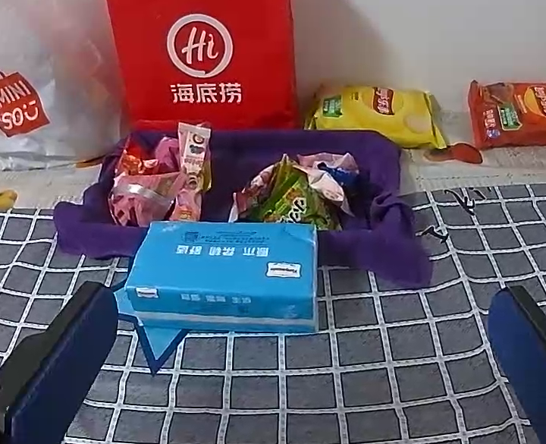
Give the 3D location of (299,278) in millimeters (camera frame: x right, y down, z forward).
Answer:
(20, 45, 369)

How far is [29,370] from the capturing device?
0.255 ft

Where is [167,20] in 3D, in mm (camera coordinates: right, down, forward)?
(-133, -242, 523)

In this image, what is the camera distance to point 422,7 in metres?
0.59

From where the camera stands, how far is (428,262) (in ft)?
1.42

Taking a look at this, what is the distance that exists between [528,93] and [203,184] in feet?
1.61

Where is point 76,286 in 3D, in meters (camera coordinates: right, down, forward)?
(-0.200, 0.070, 0.449)

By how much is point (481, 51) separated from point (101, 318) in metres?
0.69

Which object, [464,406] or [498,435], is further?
[464,406]

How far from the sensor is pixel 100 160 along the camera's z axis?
646 mm

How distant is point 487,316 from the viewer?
379mm

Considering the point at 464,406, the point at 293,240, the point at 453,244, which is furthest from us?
the point at 453,244

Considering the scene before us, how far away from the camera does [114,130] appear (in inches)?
25.21

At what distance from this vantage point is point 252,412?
337 millimetres

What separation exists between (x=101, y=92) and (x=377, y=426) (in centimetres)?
54.0

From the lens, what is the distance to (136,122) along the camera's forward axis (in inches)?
24.72

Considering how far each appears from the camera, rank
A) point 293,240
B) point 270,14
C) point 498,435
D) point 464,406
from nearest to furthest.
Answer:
1. point 498,435
2. point 464,406
3. point 293,240
4. point 270,14

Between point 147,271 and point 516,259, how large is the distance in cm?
35.4

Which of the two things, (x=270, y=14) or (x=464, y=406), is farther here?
(x=270, y=14)

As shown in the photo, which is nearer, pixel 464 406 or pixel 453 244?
pixel 464 406

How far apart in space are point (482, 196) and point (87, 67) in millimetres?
538

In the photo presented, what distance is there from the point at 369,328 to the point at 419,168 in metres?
0.27

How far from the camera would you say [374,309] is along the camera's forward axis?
1.337ft
